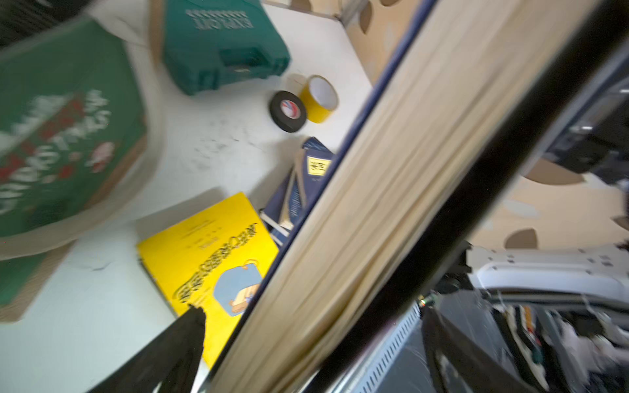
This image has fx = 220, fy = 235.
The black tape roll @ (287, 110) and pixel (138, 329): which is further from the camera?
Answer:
the black tape roll @ (287, 110)
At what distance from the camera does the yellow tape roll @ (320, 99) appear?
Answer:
49.4 cm
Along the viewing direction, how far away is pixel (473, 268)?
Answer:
43.6 cm
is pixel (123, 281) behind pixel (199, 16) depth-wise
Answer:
nope
